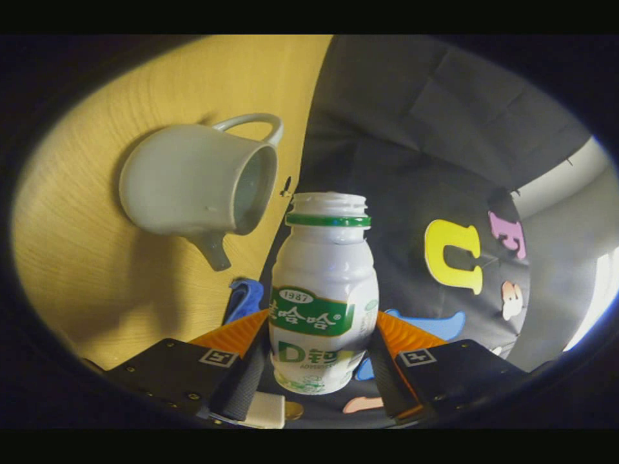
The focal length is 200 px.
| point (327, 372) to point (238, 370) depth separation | 2.9 cm. |
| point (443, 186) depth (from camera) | 53.9 cm. |
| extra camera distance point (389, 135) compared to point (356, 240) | 44.0 cm. |
